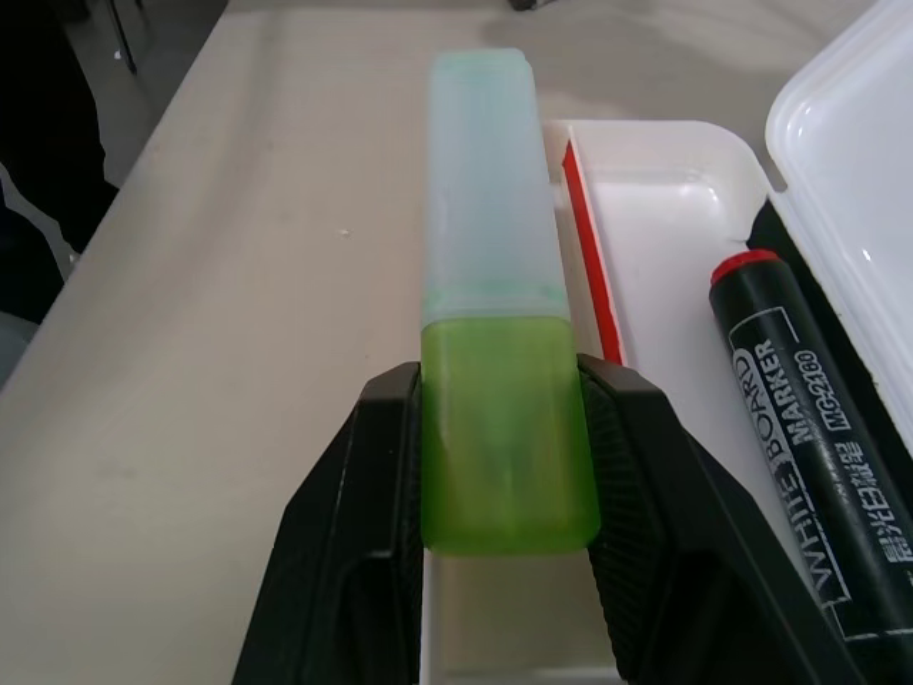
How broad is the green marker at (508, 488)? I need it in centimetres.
2.5cm
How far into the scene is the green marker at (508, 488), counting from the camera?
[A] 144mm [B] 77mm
B
